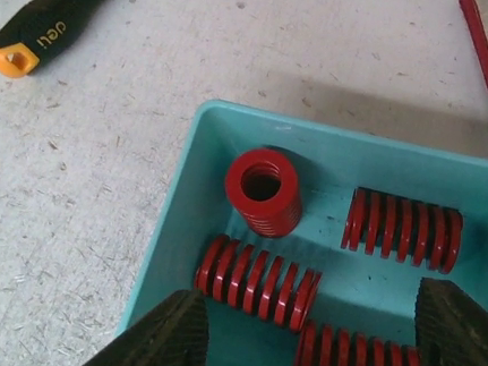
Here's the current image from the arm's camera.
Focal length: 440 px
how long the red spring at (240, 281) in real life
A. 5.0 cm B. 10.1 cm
A
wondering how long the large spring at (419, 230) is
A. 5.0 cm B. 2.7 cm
A
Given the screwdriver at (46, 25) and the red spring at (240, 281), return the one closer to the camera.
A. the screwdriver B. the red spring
B
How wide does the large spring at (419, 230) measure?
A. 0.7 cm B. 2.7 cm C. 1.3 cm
B
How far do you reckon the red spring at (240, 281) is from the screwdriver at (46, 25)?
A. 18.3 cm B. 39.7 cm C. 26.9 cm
A
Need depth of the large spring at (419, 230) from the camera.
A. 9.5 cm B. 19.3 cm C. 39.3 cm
B
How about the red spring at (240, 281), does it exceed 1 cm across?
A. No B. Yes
B
